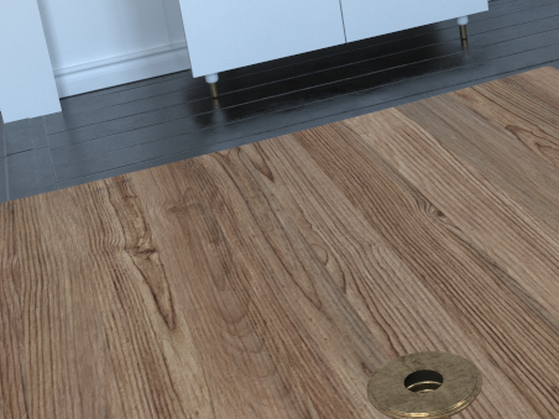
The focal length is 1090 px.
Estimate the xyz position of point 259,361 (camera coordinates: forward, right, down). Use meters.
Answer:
(1.07, -0.02, 0.14)

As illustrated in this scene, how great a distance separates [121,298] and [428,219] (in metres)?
0.36

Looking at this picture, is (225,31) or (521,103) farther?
(225,31)

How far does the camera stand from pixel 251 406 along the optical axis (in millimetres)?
1002

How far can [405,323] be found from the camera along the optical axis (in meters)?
1.08

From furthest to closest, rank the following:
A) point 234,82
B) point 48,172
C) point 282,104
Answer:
point 234,82 > point 282,104 > point 48,172

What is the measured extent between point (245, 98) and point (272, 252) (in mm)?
2861

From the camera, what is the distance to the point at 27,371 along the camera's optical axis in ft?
3.66

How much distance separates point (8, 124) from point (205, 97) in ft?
2.54

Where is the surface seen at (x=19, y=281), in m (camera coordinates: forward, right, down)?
(1.31, -0.30, 0.08)

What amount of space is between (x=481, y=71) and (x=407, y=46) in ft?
1.67

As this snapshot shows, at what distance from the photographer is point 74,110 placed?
429 centimetres

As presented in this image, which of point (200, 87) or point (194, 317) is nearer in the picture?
point (194, 317)

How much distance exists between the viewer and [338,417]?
0.97 metres

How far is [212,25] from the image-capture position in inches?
156

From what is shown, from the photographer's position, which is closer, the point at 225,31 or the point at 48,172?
the point at 48,172

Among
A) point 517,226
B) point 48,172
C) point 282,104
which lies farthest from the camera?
point 282,104

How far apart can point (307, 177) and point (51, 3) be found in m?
3.14

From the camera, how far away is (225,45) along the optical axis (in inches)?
157

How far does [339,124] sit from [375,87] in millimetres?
2387

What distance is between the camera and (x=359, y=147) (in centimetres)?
152

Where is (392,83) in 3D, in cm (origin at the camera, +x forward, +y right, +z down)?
(397, 42, -46)

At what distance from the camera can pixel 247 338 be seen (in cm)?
111
